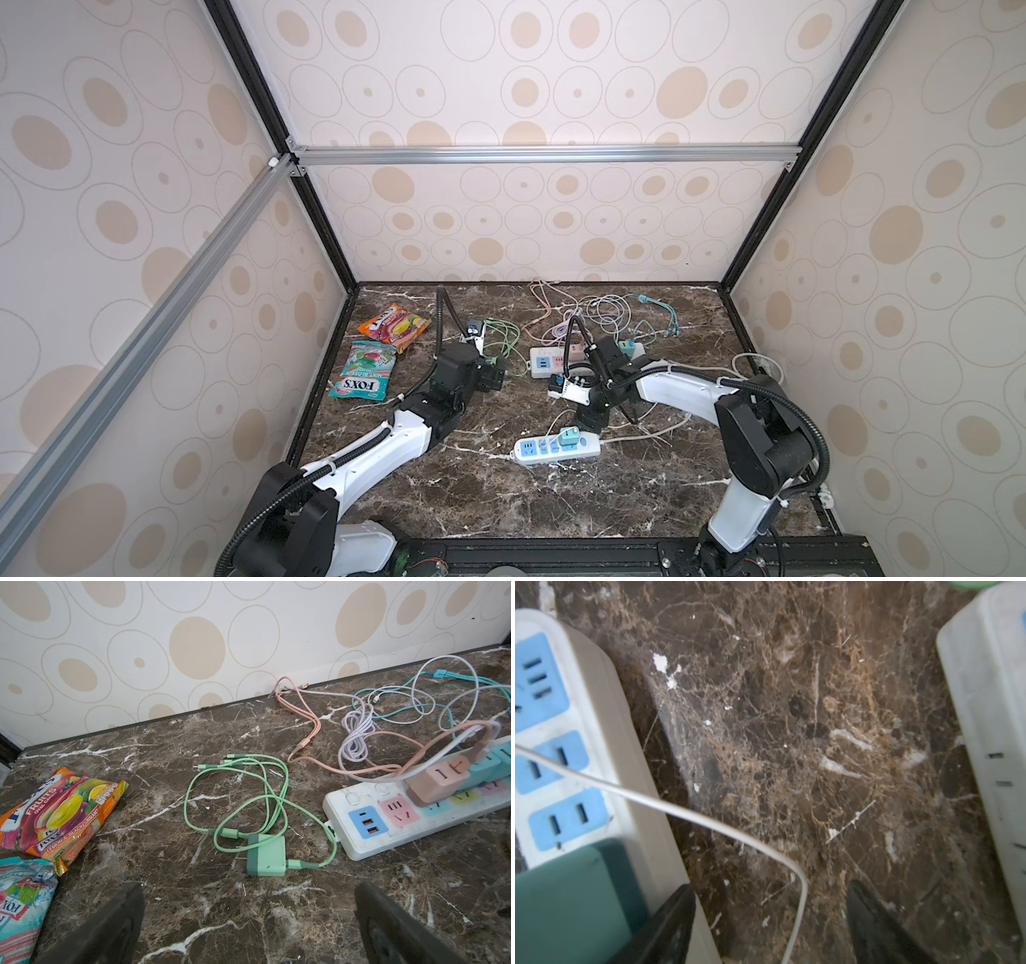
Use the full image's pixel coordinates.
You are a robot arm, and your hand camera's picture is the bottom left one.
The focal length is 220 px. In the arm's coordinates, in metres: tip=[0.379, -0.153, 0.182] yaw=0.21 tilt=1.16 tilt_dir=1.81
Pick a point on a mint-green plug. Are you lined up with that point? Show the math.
Mint-green plug: at (267, 855)
Where the gripper would land if lowered straight down: (258, 936)
Offset right in the image ~ 0.013 m
Offset up in the image ~ 0.069 m
Image right, in the arm's axes = (cos(yaw), sin(yaw)) = (cos(0.21), sin(0.21)) = (0.978, 0.208)
Image up, in the arm's axes = (-sin(yaw), cos(yaw)) = (-0.208, 0.978)
Move = offset right * image right + offset up * image up = 0.013 * (0.978, 0.208) + 0.069 * (-0.208, 0.978) = (-0.002, 0.070) m
Target = tip + move = (0.379, -0.153) + (-0.002, 0.070) = (0.377, -0.083) m
Distance to move = sqrt((-0.002)**2 + 0.070**2) = 0.070 m
Lined up (within 0.02 m)? 0.070 >= 0.02, so no
